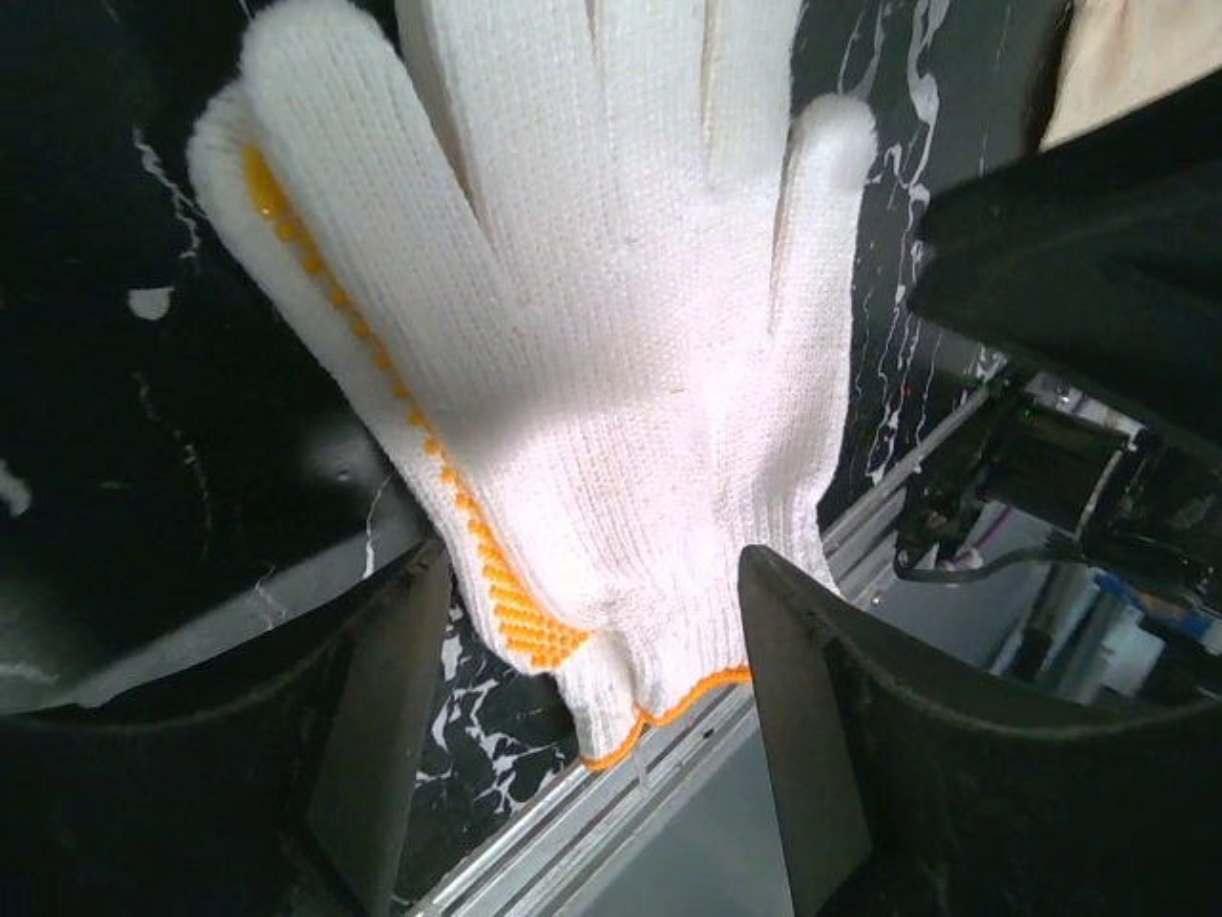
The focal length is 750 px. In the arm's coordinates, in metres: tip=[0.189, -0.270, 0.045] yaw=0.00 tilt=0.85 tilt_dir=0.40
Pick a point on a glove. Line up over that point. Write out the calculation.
Glove: at (558, 333)
Going straight down, the gripper lands at: (522, 514)
Error right in the image ≈ 0.012 m
Error up in the image ≈ 0.038 m
Image right, in the arm's axes = (cos(yaw), sin(yaw)) = (cos(0.00), sin(0.00)) = (1.000, 0.000)
Image up, in the arm's axes = (-sin(yaw), cos(yaw)) = (0.000, 1.000)
Move = error right × image right + error up × image up = 0.012 × (1.000, 0.000) + 0.038 × (0.000, 1.000) = (0.012, 0.038) m
Goal = tip + move = (0.189, -0.270) + (0.012, 0.038) = (0.201, -0.232) m
Length of the move = √(0.012² + 0.038²) = 0.040 m
Already lined up (within 0.02 m)? 0.040 ≥ 0.02, so no
